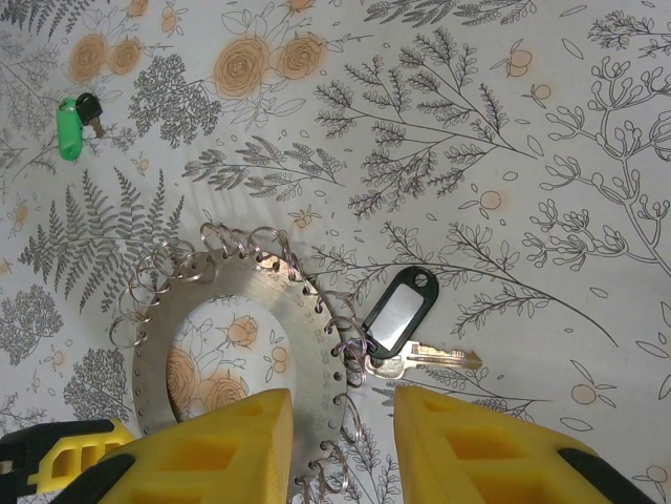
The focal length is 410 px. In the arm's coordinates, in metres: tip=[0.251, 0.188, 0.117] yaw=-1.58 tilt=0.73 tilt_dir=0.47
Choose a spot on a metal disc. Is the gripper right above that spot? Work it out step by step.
Metal disc: pixel (262, 282)
Going straight down, the gripper lands at: (427, 370)
Error right in the image ≈ -0.086 m
Error up in the image ≈ 0.045 m
Image right, in the arm's axes = (cos(yaw), sin(yaw)) = (cos(-1.58), sin(-1.58)) = (-0.009, -1.000)
Image up, in the arm's axes = (-sin(yaw), cos(yaw)) = (1.000, -0.009)
Move = error right * image right + error up * image up = -0.086 * (-0.009, -1.000) + 0.045 * (1.000, -0.009) = (0.046, 0.086) m
Target = tip + move = (0.251, 0.188) + (0.046, 0.086) = (0.297, 0.274) m
Distance to move = sqrt(0.046^2 + 0.086^2) = 0.098 m
Lined up (within 0.02 m)? 0.098 >= 0.02, so no
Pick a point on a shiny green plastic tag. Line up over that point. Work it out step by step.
Shiny green plastic tag: pixel (68, 123)
Going straight down, the gripper lands at: (427, 370)
Error right in the image ≈ -0.250 m
Error up in the image ≈ 0.172 m
Image right, in the arm's axes = (cos(yaw), sin(yaw)) = (cos(-1.58), sin(-1.58)) = (-0.009, -1.000)
Image up, in the arm's axes = (-sin(yaw), cos(yaw)) = (1.000, -0.009)
Move = error right * image right + error up * image up = -0.250 * (-0.009, -1.000) + 0.172 * (1.000, -0.009) = (0.174, 0.248) m
Target = tip + move = (0.251, 0.188) + (0.174, 0.248) = (0.425, 0.436) m
Distance to move = sqrt(0.174^2 + 0.248^2) = 0.303 m
Lined up before the move (within 0.02 m)? 0.303 >= 0.02, so no
